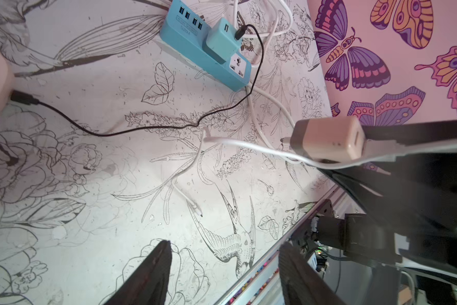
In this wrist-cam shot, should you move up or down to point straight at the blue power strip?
up
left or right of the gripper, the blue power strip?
left
